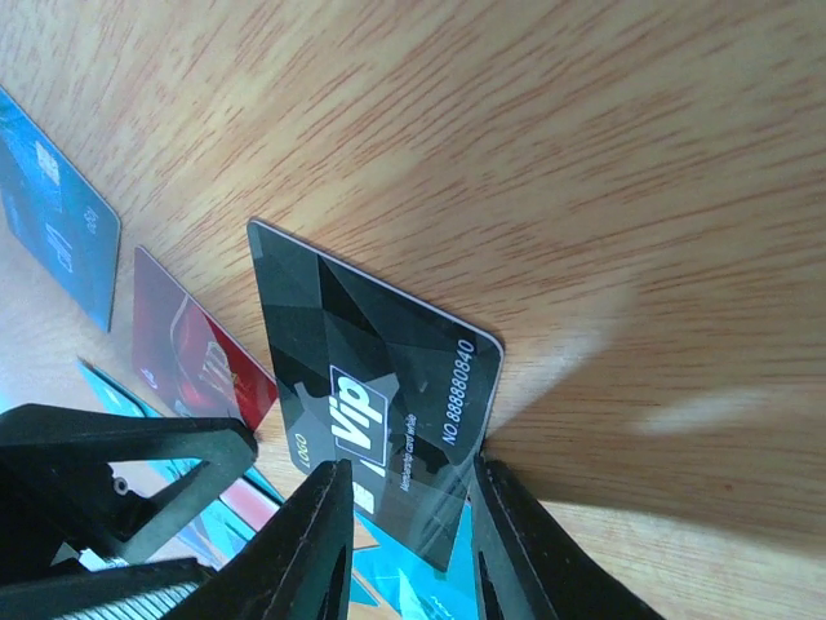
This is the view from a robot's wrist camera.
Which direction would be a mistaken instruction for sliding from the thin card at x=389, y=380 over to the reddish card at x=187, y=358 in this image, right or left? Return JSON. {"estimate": "right"}
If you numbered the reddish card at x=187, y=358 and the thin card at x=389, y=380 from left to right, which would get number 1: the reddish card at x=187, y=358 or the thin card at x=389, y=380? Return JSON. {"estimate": "the reddish card"}
